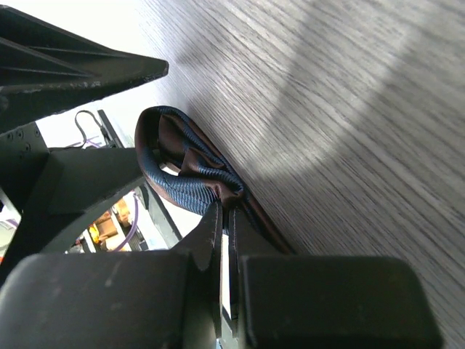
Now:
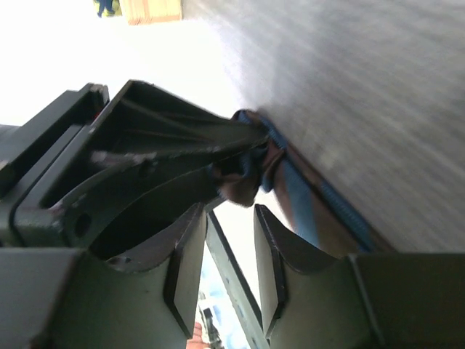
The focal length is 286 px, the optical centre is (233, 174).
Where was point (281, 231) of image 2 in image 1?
on the gripper
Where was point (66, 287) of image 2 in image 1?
on the gripper
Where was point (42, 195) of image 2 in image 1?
out of view
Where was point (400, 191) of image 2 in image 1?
[336, 181]
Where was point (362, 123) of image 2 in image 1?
[294, 103]
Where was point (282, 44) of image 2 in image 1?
out of view
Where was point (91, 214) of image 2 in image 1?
moved
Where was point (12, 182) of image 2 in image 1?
out of view
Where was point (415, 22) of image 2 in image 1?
out of view
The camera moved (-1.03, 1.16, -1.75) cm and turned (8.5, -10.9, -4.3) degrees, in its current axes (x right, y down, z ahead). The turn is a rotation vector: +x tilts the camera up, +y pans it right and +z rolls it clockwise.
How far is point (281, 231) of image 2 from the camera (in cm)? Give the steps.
In image 1: it moves with the camera, so can't triangulate
Estimated depth ≈ 10.2 cm
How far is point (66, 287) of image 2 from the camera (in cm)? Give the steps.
In image 1: it moves with the camera, so can't triangulate
Estimated depth ≈ 3.4 cm
